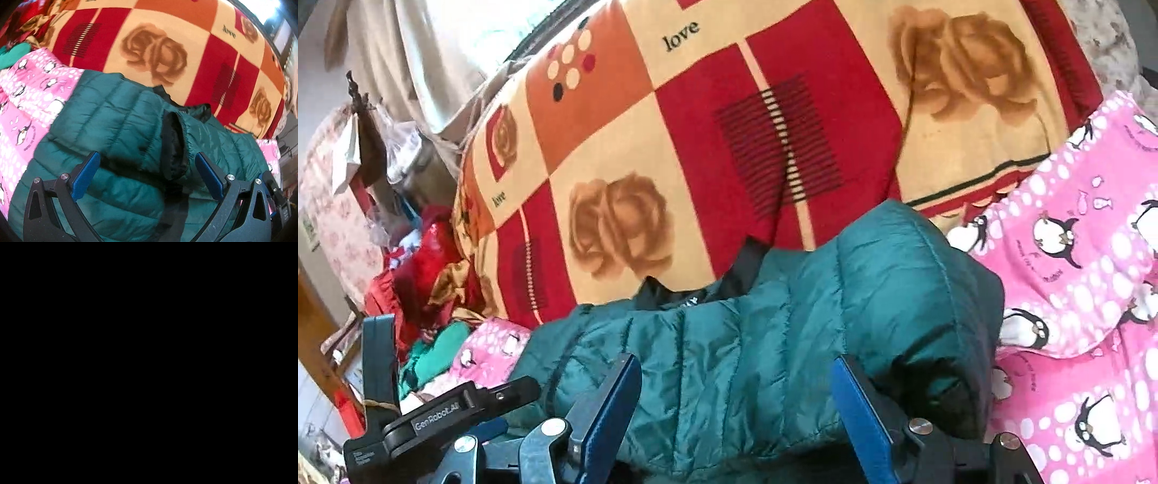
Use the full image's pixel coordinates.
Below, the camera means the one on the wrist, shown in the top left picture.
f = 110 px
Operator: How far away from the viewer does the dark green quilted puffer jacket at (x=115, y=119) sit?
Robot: ~16.4 cm.
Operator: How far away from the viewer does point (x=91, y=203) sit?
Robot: ~10.1 cm.
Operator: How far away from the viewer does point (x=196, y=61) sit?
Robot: ~28.4 cm.
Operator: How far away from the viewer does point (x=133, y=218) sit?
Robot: ~10.8 cm.
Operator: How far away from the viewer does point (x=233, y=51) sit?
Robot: ~25.1 cm.
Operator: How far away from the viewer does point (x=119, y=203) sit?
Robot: ~11.5 cm.
